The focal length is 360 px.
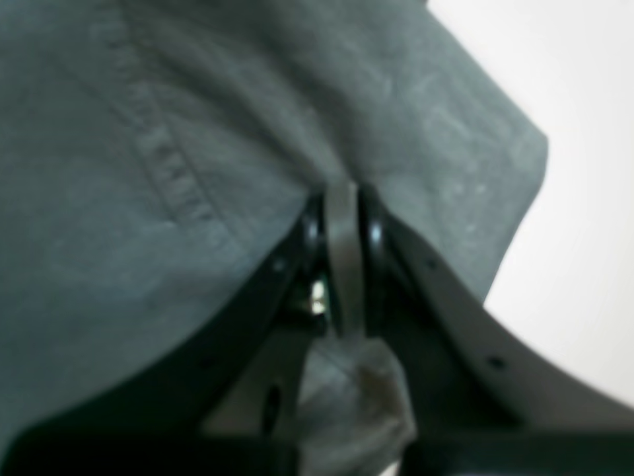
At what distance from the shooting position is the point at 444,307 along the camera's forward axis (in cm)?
6.7

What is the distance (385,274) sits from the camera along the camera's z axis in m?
0.089

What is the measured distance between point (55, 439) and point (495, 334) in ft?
0.202

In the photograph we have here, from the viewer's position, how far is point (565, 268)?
142 mm

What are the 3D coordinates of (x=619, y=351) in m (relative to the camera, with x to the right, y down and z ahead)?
(0.151, 0.057, 0.164)

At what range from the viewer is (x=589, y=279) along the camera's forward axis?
147 millimetres

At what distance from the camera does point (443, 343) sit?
0.062 m

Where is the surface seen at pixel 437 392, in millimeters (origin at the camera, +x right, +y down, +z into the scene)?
(23, 29, 66)

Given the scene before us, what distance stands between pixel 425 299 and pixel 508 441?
3.5 centimetres

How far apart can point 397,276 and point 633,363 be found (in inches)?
7.06

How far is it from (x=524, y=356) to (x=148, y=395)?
0.057 metres

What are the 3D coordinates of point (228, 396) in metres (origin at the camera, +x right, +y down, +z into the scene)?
(-0.012, 0.023, 0.053)

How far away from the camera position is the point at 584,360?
0.160 meters

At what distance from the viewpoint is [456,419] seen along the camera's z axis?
6.0 centimetres

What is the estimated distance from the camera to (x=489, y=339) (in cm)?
5.9

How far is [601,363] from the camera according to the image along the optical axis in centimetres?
16.3
